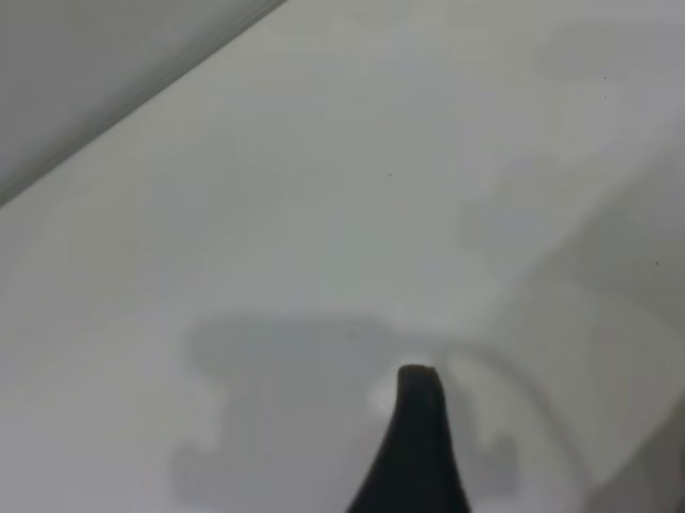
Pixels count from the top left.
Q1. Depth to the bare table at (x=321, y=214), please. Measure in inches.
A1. 14 inches

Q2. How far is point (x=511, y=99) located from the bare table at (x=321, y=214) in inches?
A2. 5 inches

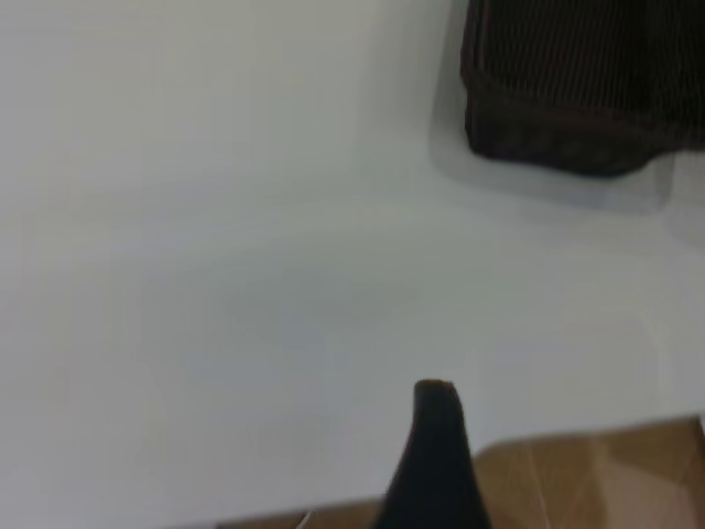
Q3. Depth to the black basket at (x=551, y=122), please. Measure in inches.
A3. 19 inches

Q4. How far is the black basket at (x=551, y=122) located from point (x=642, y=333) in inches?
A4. 7 inches

